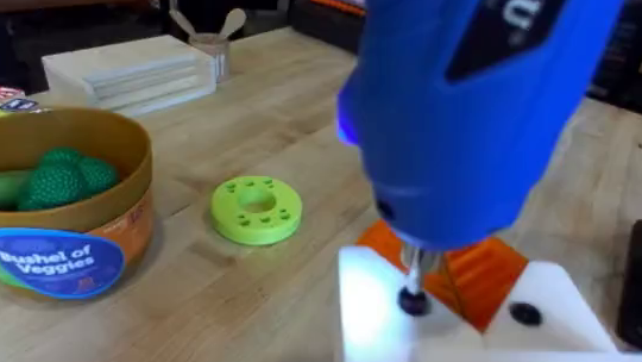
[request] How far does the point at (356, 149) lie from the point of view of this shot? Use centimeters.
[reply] 57 cm
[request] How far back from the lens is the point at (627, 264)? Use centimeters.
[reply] 43 cm
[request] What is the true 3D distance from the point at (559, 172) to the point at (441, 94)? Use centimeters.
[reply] 60 cm
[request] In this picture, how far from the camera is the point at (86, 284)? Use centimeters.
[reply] 31 cm
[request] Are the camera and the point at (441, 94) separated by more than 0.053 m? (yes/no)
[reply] yes
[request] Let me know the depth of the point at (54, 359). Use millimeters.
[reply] 287 mm
